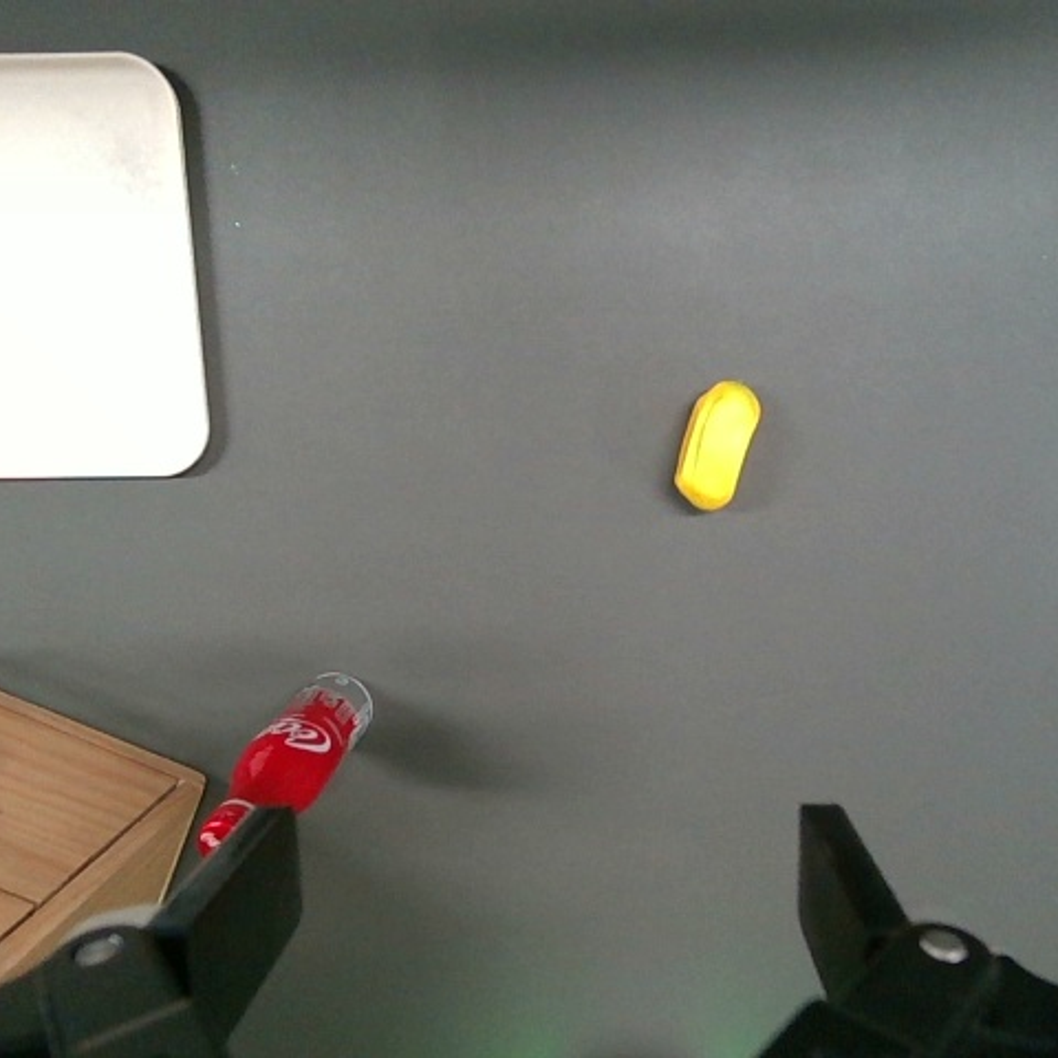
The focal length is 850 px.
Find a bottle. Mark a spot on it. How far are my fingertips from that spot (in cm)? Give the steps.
Where the fingertips would meet: pixel (538, 822), depth ≈ 15.5 cm
Bottle: pixel (296, 754), depth ≈ 50.3 cm
Forward = object depth − fingertip depth = 50.3 − 15.5 = 34.8 cm
Right of the fingertips ≈ -16.6 cm
Down from the fingertips ≈ 8.0 cm
Distance = √(forward² + right² + down²) = √(34.8² + (-16.6)² + 8.0²) = 39.4 cm
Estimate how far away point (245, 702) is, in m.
0.611
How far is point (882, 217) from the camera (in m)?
0.543
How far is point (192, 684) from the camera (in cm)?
60.9
